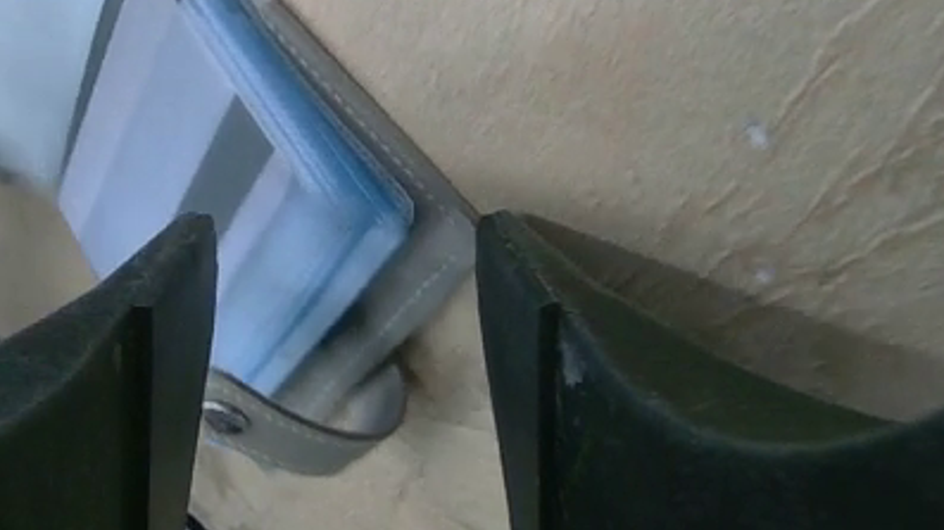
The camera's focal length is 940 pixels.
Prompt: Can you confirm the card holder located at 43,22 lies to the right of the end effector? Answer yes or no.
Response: no

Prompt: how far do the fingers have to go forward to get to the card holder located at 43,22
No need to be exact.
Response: 6 centimeters

